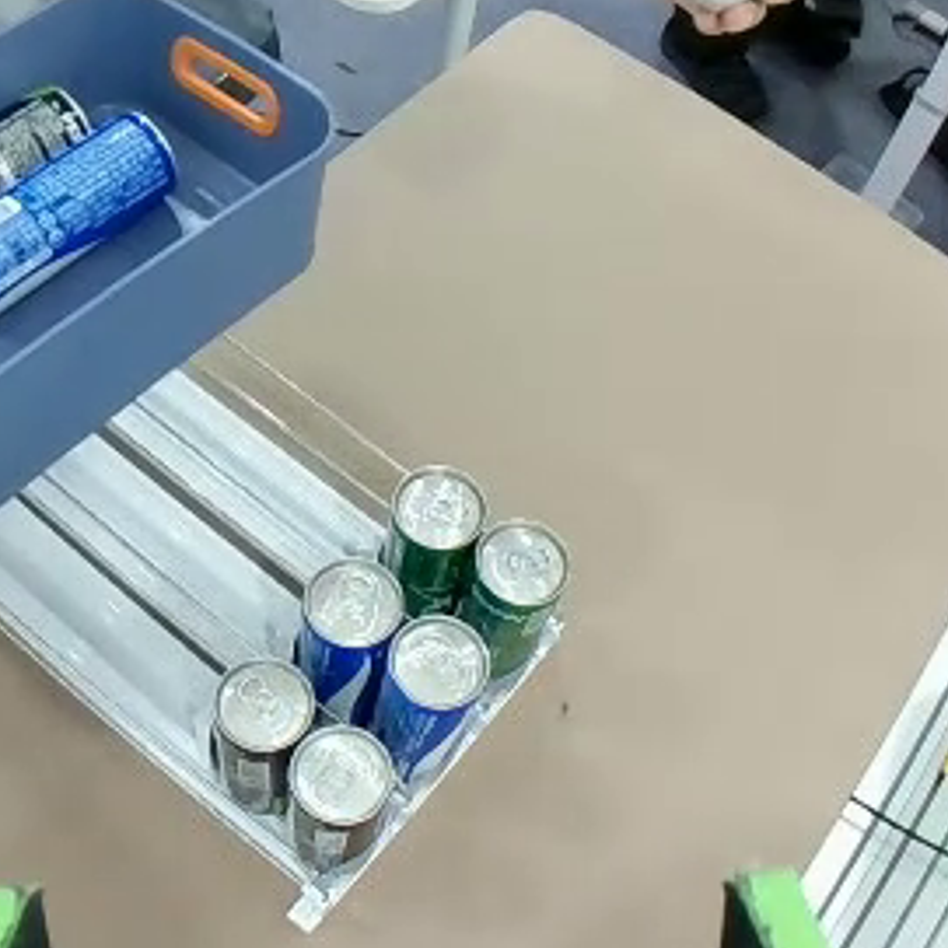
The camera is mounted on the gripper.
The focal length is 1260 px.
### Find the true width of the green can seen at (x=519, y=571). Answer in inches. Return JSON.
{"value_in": 2}

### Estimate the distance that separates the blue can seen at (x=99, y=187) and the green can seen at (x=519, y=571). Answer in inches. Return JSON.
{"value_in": 12}

